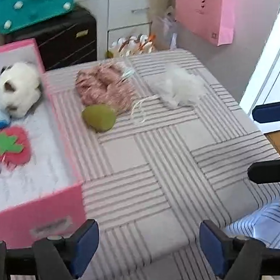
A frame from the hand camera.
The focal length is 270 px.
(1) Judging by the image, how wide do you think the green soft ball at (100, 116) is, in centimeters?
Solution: 5.3 centimetres
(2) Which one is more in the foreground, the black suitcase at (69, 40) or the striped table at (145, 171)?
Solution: The striped table
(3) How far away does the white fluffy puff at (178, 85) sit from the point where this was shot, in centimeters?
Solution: 44.3 centimetres
